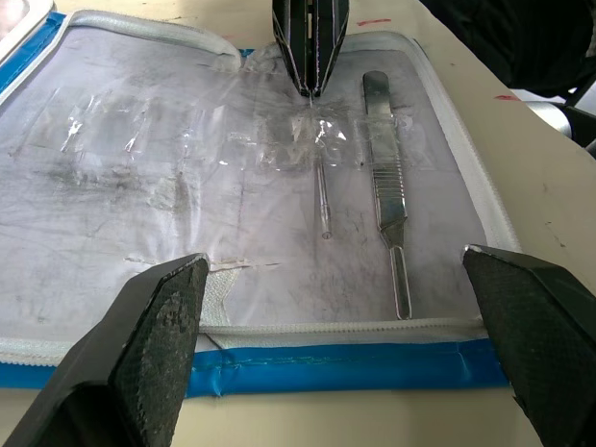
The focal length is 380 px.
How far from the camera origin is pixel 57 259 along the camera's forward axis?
4.05 inches

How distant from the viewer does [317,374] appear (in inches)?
3.39

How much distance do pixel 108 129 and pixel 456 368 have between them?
0.14 meters

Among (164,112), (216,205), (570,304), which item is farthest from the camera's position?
(164,112)

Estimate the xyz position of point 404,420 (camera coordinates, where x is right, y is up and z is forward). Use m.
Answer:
(0.023, -0.043, 0.082)

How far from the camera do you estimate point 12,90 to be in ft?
0.49

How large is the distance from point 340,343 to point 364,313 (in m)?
0.01

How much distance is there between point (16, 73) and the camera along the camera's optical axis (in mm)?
165

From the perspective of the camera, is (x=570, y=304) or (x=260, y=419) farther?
(x=260, y=419)

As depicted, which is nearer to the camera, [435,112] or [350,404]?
[350,404]

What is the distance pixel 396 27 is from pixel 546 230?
0.503 ft

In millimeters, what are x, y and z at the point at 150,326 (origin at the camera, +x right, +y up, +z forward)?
(-25, -17, 64)

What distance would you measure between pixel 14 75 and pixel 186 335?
159 millimetres

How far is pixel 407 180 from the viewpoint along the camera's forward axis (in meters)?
0.12

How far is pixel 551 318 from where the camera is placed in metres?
0.07

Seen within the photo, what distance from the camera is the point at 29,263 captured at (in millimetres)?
100

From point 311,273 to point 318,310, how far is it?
0.037 ft

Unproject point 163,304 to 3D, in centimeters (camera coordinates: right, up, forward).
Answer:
(-2.5, -1.5, 7.0)

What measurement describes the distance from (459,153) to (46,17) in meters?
0.22

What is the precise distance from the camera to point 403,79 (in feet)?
0.54

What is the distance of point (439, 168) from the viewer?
0.419ft

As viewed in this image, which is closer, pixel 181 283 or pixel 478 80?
pixel 181 283

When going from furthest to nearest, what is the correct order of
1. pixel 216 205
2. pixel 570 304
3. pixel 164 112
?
pixel 164 112 > pixel 216 205 > pixel 570 304
